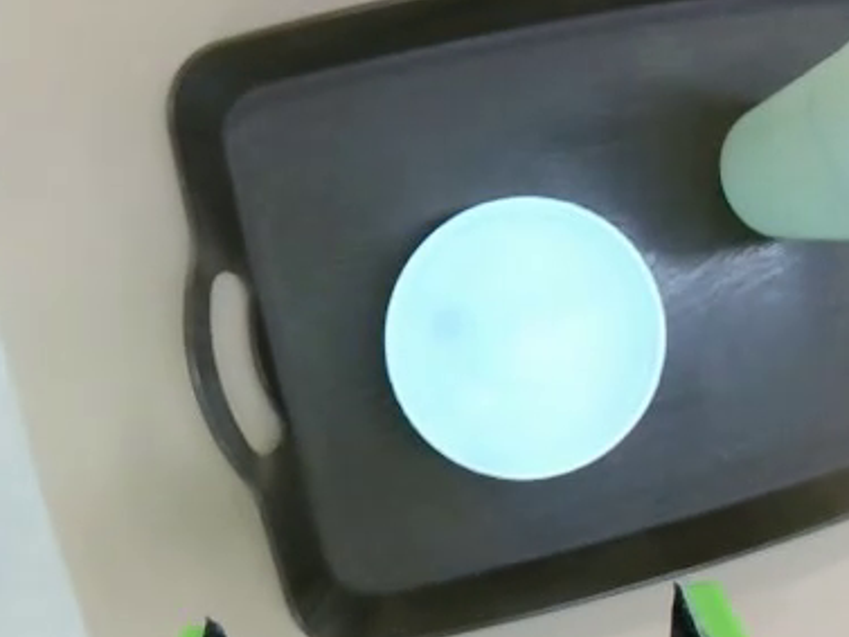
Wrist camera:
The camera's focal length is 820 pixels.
Which way the tray seen at <829, 377> moves to reach the pale blue bowl seen at <525, 334>, left or right in the image: left.
In this photo, the way the pale blue bowl seen at <525, 334> must go, left or right, to reach the light green cup seen at <829, 158> is right.
toward the light green cup seen at <829, 158>, the camera-relative depth direction for the tray seen at <829, 377>: closer
In image terms, the vertical direction the light green cup seen at <829, 158> must move to reach the pale blue bowl seen at <525, 334> is down.
Sliding the light green cup seen at <829, 158> over to the tray seen at <829, 377> would move it in the image in this vertical direction: down.
